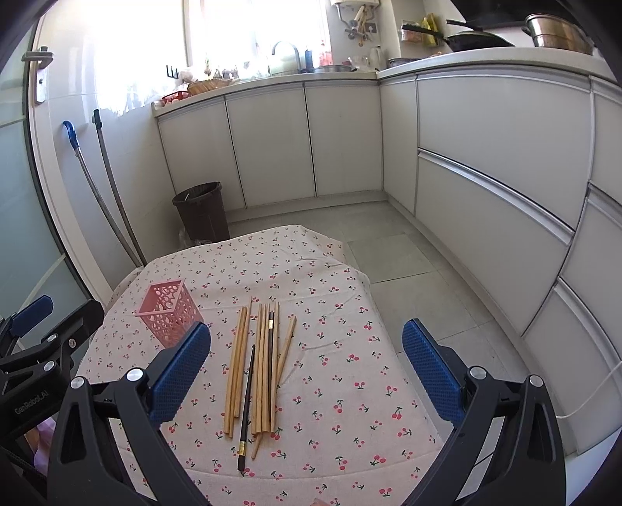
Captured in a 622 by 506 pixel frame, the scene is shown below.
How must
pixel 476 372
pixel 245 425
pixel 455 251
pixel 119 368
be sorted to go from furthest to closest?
pixel 455 251 → pixel 119 368 → pixel 245 425 → pixel 476 372

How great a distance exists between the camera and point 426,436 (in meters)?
0.199

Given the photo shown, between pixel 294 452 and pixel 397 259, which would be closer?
pixel 294 452

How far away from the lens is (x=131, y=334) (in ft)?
1.245

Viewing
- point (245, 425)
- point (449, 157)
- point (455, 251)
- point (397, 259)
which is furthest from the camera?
point (397, 259)

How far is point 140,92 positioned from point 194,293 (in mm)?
1103

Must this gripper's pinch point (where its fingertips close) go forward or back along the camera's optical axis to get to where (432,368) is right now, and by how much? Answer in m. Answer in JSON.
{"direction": "back", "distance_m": 0.052}

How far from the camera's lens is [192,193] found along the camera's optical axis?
1.119 m

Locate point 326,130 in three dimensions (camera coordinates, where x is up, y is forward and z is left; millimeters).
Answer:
(650, 1116, -101)

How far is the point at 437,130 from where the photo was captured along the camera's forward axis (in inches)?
26.36

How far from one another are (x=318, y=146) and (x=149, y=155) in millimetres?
876

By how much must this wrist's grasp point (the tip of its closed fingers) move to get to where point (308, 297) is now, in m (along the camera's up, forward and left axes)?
(-0.038, 0.303, -0.002)

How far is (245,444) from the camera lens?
0.720 feet

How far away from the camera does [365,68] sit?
1.136 metres

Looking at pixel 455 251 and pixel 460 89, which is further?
pixel 455 251

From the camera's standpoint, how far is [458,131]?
0.562m

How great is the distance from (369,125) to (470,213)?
30.27 inches

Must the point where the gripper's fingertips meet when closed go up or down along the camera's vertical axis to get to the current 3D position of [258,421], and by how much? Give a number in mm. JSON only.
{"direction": "down", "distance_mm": 164}

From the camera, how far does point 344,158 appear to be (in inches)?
47.60

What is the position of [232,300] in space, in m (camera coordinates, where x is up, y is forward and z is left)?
(-0.085, 0.446, 0.145)

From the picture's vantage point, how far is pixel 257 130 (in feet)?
3.537

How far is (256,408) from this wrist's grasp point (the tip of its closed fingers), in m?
0.212

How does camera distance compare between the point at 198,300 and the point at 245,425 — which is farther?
the point at 198,300

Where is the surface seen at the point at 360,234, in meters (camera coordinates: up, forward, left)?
(0.106, 1.107, -0.251)

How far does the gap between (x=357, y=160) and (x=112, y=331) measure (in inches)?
51.20

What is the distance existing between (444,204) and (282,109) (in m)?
0.868

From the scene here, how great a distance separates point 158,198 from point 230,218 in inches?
17.72
